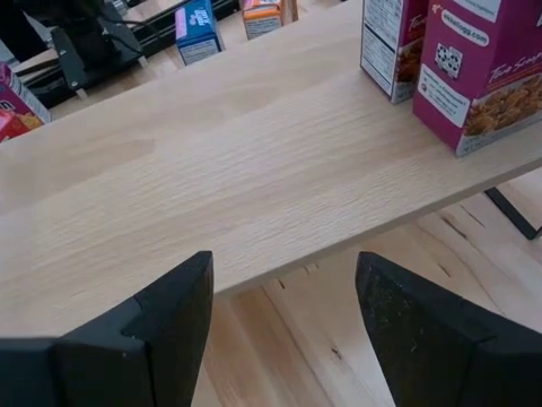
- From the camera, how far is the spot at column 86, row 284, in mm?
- around 204 mm
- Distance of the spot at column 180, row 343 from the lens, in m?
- around 0.072 m
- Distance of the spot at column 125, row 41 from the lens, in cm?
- around 56.5 cm
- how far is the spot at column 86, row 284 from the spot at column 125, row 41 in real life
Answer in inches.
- around 19.2 in
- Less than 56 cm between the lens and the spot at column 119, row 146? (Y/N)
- Y
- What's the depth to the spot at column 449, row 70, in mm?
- around 180 mm
